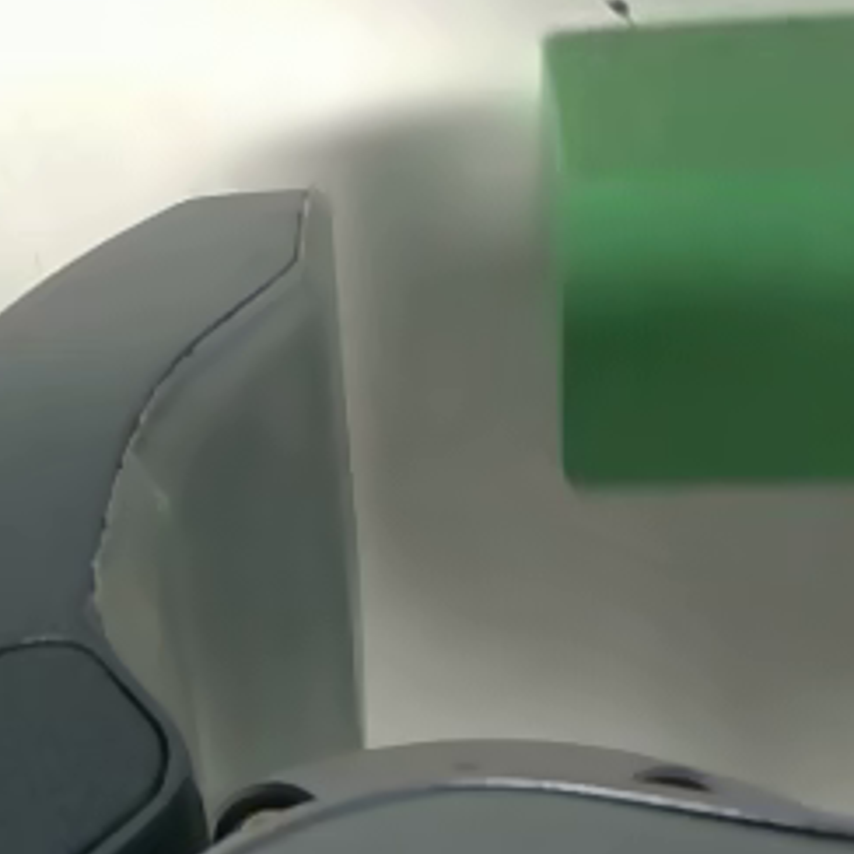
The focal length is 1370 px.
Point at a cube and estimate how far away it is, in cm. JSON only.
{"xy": [754, 236], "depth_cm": 13.4}
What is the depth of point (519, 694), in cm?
22.7
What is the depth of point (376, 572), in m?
0.214
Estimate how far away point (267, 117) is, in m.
0.174
